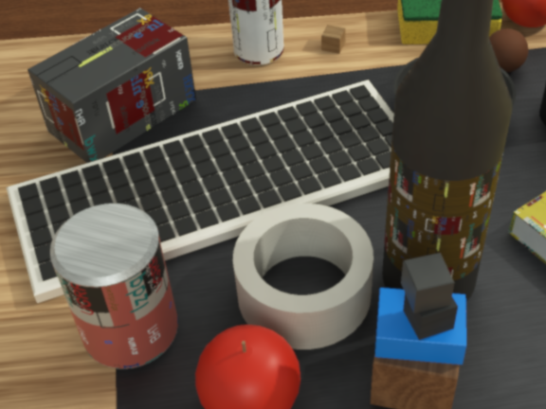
Between the can seen at (116, 284) and the keyboard seen at (218, 176), the more distant from the lens is the keyboard.
The estimated depth of the ball seen at (509, 48) from the camera is 0.82 m.
Measured point to point, the can seen at (116, 284) and the ball seen at (509, 48) are 0.47 m apart.
The z-distance from the camera to pixel (334, 383) is 0.62 m.
Of pixel (105, 190) and pixel (472, 10), the one in front from the camera's view is pixel (472, 10).
Along the camera's viewing axis, pixel (422, 334) is 0.54 m out.
Seen from the camera, pixel (47, 193) lies at a depth of 0.75 m.
The depth at pixel (425, 396) is 0.58 m.
